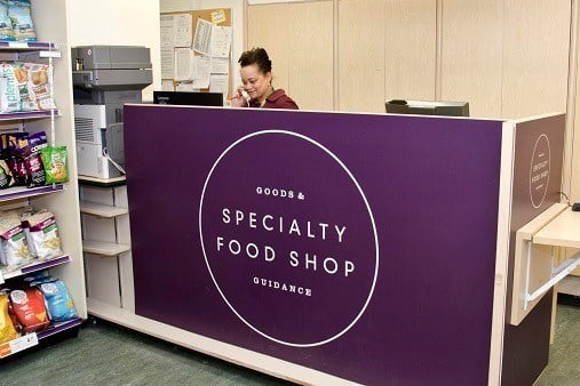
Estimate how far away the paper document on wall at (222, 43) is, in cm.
598.0
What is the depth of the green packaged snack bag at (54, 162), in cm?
338.5
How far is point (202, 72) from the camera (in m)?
6.05
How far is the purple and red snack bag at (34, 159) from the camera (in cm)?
335.9
